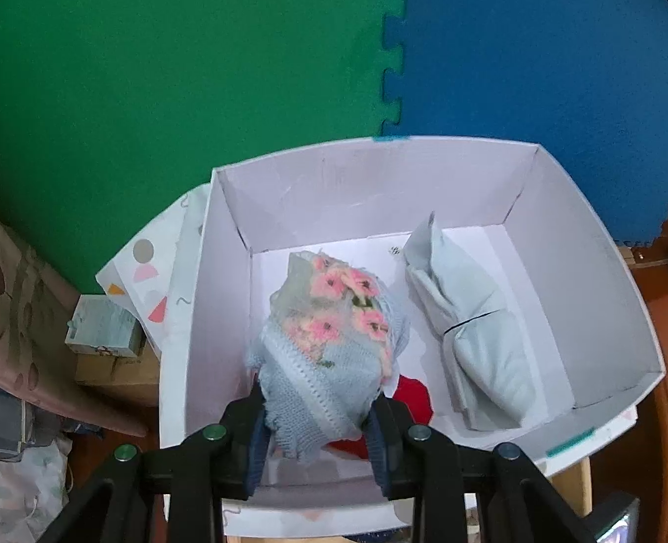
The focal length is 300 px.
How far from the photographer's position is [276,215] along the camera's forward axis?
25.6 centimetres

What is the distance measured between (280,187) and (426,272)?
131mm

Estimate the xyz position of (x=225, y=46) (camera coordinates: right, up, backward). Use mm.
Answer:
(-111, 246, -245)

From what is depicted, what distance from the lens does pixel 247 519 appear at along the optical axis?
16.1cm

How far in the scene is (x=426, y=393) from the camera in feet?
0.597

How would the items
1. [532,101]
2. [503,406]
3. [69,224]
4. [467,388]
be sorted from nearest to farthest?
[503,406] → [467,388] → [532,101] → [69,224]

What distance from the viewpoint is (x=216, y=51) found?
0.246 m

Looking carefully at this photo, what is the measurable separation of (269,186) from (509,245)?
252 mm

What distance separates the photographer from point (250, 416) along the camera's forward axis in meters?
0.081

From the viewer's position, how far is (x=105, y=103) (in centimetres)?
25.0

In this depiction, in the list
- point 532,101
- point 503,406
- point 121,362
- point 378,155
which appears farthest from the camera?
point 121,362

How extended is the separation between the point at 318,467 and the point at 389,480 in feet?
0.460

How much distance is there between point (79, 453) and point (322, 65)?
105.7 centimetres

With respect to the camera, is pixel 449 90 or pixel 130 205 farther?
pixel 130 205

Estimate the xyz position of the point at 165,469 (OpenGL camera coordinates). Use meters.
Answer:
(-0.045, -0.052, -0.059)

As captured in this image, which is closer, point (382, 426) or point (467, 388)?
point (382, 426)

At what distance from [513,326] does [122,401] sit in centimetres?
74.8

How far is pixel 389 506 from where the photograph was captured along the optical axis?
16.5 centimetres

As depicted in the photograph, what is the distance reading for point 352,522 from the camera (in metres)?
0.160

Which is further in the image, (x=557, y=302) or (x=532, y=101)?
(x=532, y=101)

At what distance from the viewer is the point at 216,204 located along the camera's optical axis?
0.657 ft

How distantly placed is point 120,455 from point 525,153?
1.086ft

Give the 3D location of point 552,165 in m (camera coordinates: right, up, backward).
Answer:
(0.196, 0.098, -0.207)
